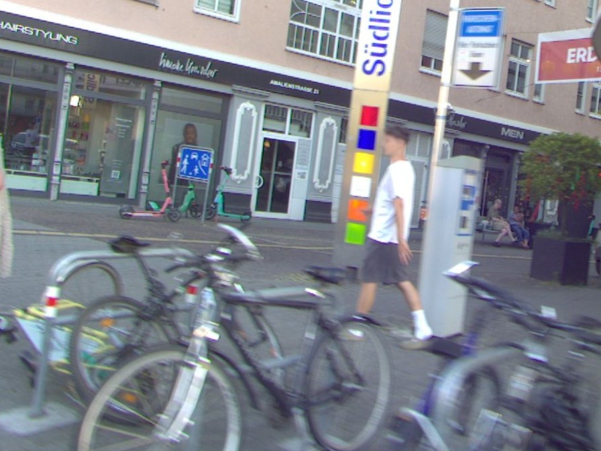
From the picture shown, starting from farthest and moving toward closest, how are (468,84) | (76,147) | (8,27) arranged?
1. (76,147)
2. (8,27)
3. (468,84)

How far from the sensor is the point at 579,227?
83.3ft

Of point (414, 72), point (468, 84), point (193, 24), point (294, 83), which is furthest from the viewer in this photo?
point (414, 72)

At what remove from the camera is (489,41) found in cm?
593

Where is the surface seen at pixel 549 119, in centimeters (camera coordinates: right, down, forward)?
(909, -373, 2295)

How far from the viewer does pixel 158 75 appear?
16.7 metres

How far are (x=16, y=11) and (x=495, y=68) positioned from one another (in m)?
12.4

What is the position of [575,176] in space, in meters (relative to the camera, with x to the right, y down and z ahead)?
(5.07, -0.86, 11.56)

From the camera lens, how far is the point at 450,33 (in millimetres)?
6152

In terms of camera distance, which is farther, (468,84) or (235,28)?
(235,28)

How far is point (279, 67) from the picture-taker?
1804 centimetres

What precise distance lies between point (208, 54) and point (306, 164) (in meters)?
3.90

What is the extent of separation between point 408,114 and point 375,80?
11741mm

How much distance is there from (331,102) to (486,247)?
591cm

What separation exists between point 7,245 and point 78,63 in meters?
11.6

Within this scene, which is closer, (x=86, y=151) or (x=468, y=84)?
(x=468, y=84)

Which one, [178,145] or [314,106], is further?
[314,106]

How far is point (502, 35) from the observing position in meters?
5.70

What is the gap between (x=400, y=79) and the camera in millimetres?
19763

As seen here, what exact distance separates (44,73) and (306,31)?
6.65 meters

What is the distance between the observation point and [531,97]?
73.5 ft

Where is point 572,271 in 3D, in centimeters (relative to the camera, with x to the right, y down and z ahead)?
(480, 81, 1116)

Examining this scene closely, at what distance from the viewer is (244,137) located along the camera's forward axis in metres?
17.8
